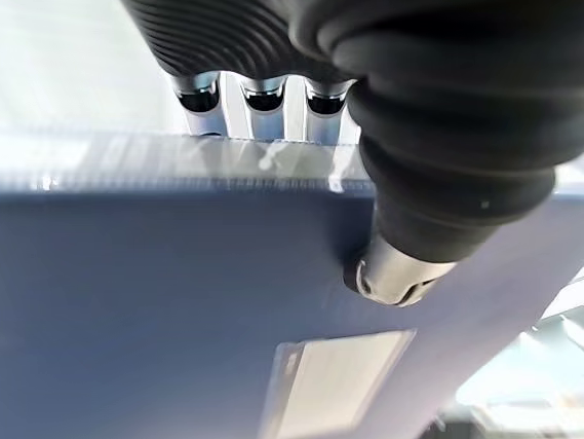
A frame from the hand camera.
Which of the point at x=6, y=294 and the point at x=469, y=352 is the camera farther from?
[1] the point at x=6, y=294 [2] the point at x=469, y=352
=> [2]
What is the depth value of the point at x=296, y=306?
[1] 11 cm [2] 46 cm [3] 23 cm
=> [1]
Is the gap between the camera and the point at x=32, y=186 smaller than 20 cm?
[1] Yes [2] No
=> [1]
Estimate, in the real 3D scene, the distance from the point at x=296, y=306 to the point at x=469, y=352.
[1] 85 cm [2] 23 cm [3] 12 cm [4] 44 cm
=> [3]
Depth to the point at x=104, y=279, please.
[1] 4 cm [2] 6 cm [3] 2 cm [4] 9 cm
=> [4]
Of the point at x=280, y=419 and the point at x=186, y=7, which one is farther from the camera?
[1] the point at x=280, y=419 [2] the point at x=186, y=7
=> [1]
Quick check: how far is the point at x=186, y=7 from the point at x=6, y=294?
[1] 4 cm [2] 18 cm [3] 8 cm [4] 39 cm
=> [3]
